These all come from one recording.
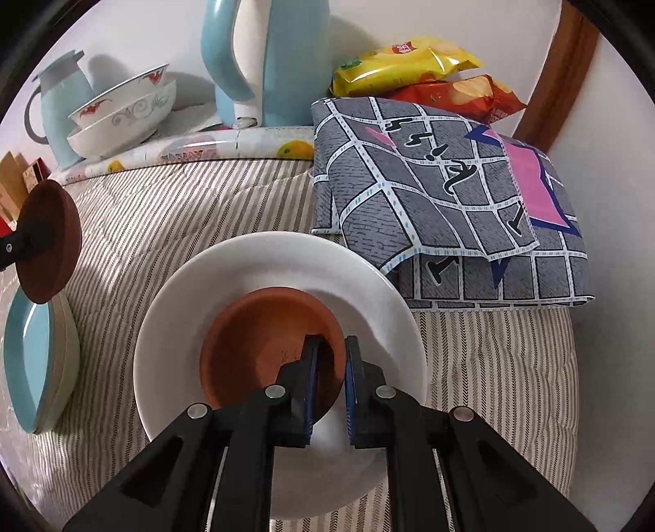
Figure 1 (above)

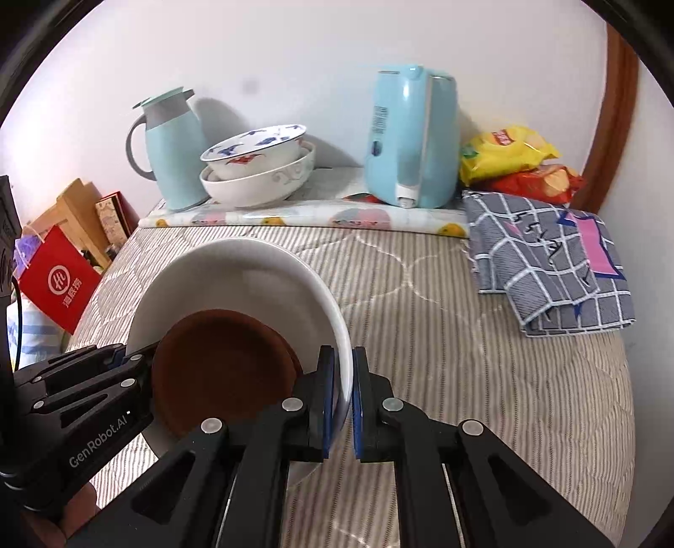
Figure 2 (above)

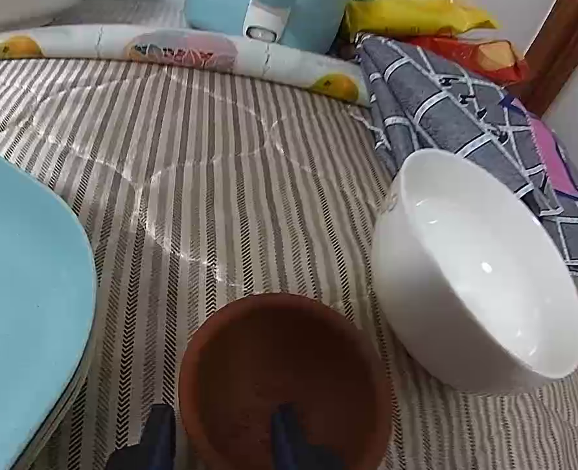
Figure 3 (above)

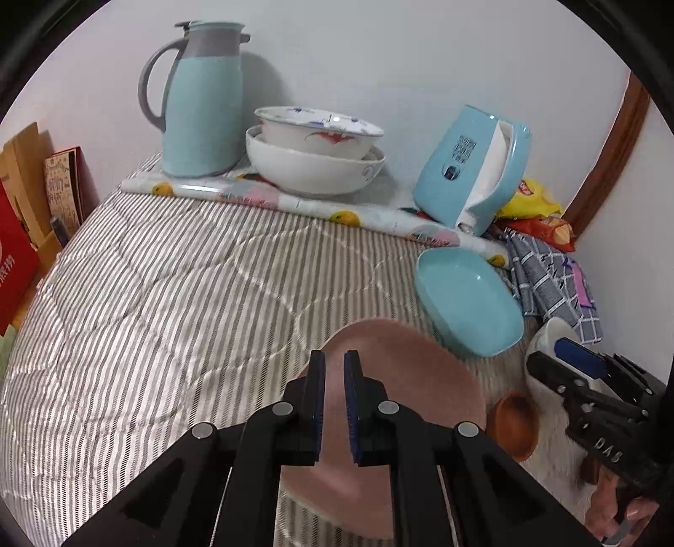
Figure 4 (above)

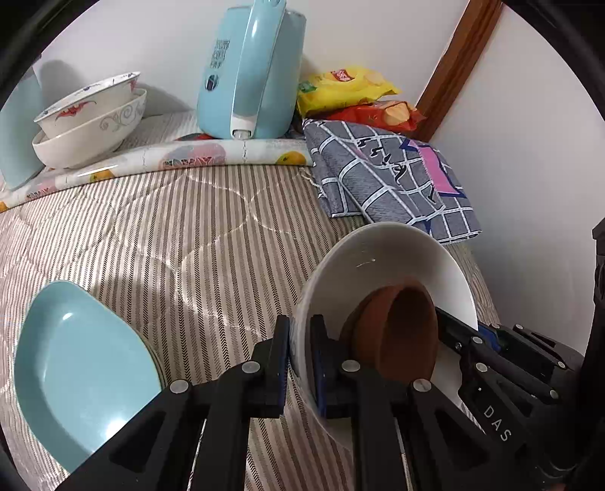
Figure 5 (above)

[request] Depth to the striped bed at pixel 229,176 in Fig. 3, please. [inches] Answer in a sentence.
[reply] Judging by eye, the striped bed at pixel 229,176 in Fig. 3 is 8 inches from the camera.
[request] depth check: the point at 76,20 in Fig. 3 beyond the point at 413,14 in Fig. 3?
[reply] nope
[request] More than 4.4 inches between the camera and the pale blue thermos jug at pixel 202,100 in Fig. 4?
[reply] yep
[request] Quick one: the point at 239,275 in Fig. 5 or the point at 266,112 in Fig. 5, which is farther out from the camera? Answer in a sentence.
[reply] Looking at the point at 266,112 in Fig. 5 and the point at 239,275 in Fig. 5, the one further back is the point at 266,112 in Fig. 5.
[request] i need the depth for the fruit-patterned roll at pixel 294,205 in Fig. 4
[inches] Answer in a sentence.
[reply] Along the camera's viewing axis, the fruit-patterned roll at pixel 294,205 in Fig. 4 is 12 inches out.
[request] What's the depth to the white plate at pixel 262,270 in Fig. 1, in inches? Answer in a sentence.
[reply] Looking through the camera, the white plate at pixel 262,270 in Fig. 1 is about 5 inches away.
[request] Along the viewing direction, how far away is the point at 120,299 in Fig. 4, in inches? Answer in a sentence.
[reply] In camera coordinates, the point at 120,299 in Fig. 4 has a depth of 7 inches.
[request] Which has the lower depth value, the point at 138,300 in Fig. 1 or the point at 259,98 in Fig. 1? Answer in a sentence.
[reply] In the depth comparison of the point at 138,300 in Fig. 1 and the point at 259,98 in Fig. 1, the closer one is the point at 138,300 in Fig. 1.
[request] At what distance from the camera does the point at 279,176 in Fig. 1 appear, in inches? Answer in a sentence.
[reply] The point at 279,176 in Fig. 1 has a depth from the camera of 9 inches.
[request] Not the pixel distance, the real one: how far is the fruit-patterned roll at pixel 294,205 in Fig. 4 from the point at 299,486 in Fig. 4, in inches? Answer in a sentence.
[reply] The distance from the fruit-patterned roll at pixel 294,205 in Fig. 4 to the point at 299,486 in Fig. 4 is 11 inches.
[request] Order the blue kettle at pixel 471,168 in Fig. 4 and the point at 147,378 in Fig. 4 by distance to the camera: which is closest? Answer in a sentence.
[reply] Of the two, the blue kettle at pixel 471,168 in Fig. 4 and the point at 147,378 in Fig. 4, the one nearest the camera is the point at 147,378 in Fig. 4.
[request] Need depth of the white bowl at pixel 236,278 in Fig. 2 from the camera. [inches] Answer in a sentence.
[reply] The estimated depth of the white bowl at pixel 236,278 in Fig. 2 from the camera is 5 inches.
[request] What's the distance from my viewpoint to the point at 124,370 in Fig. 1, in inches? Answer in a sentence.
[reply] Relative to the camera, the point at 124,370 in Fig. 1 sits at a depth of 5 inches.
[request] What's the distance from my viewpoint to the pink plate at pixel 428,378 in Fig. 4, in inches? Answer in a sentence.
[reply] The distance from the camera to the pink plate at pixel 428,378 in Fig. 4 is 7 inches.
